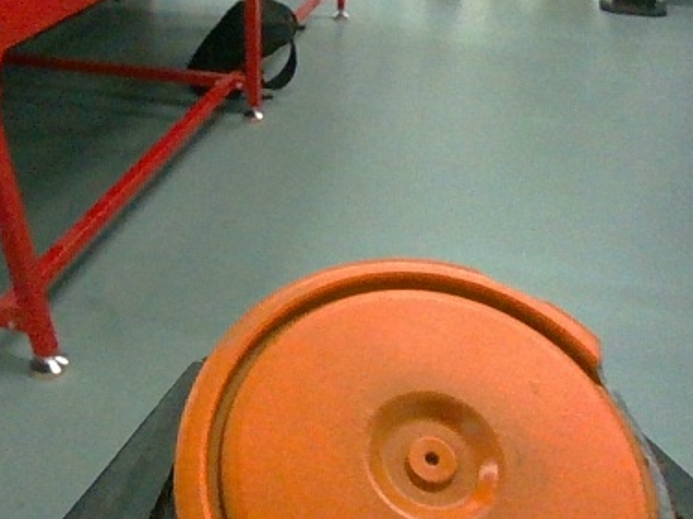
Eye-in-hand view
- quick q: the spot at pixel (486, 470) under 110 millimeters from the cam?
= Yes
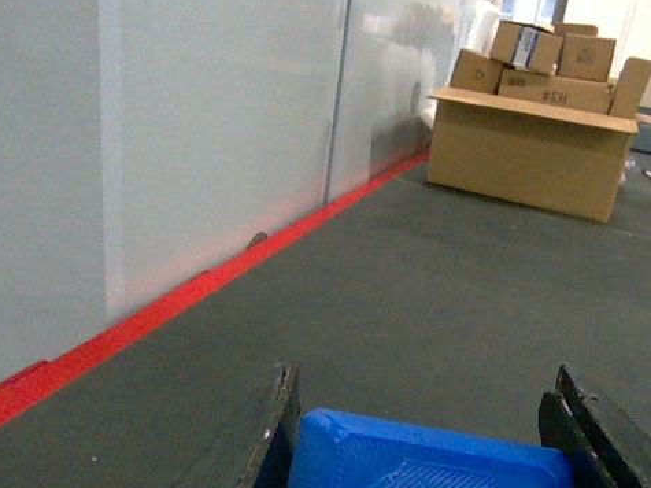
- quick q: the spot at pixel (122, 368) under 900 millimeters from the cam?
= Yes
